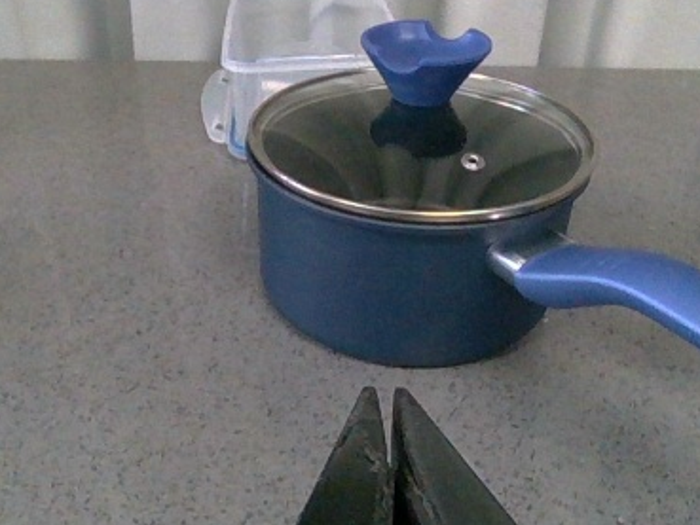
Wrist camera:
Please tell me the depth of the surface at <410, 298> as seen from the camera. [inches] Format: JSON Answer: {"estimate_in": 13.4}
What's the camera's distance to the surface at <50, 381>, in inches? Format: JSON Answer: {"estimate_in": 13.8}
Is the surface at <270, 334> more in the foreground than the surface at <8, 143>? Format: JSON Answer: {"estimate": true}
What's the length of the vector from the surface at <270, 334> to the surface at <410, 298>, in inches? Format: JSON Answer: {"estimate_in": 3.3}
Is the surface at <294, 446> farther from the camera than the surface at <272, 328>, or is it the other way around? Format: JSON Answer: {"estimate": "surface at <272, 328>"}
